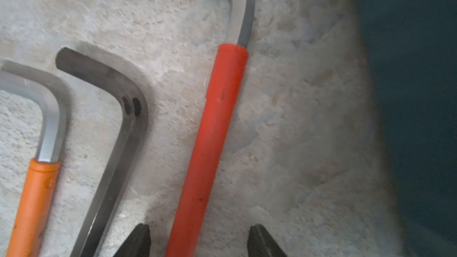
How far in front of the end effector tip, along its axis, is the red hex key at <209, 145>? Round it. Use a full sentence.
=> For the fingertips to be even with the red hex key at <209, 145>, the arm must advance 0.01 meters.
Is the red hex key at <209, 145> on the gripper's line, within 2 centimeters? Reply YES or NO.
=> NO
